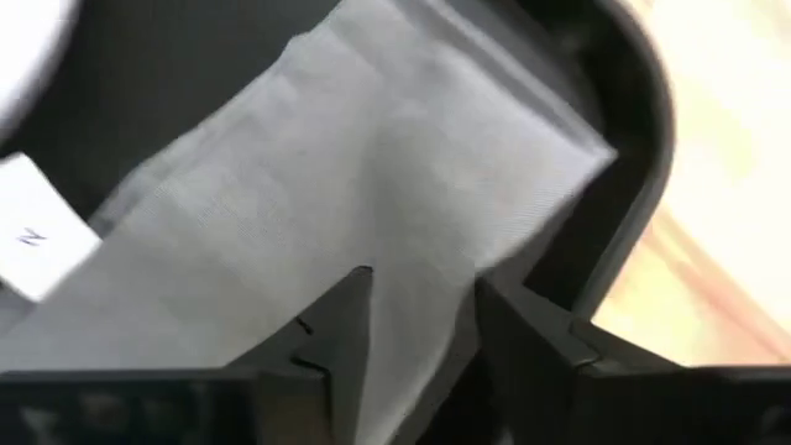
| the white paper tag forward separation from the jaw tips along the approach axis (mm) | 13 |
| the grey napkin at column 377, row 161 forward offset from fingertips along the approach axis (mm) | 63 |
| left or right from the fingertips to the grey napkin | left |
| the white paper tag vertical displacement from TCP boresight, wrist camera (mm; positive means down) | -9 |
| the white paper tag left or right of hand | left |
